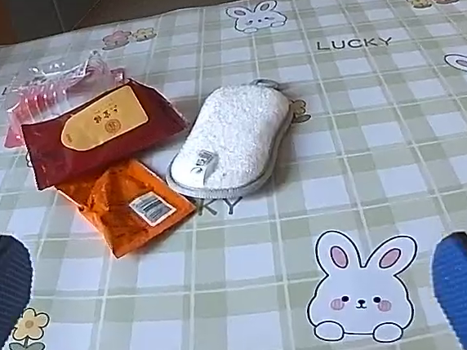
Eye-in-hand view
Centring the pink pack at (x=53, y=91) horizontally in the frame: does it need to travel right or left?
Right
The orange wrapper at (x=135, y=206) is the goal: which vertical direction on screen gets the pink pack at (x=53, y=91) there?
Down
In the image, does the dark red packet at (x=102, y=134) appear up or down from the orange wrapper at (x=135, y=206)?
Up
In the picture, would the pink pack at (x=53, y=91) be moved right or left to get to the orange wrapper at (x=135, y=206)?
Right
